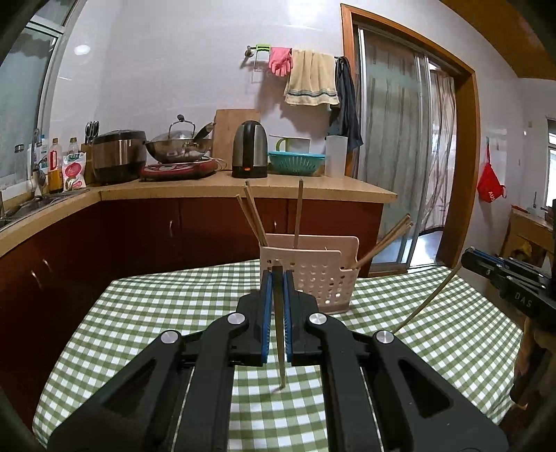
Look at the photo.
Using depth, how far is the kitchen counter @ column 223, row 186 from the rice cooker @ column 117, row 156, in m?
0.536 metres

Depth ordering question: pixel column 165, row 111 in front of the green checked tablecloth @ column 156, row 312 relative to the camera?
no

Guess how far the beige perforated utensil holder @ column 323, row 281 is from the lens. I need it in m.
0.362 metres

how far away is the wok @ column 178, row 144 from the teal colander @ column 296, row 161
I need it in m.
0.511 metres

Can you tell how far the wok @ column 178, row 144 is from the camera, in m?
0.747 metres

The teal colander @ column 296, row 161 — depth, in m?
0.927 metres

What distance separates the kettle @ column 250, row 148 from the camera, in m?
0.764 metres

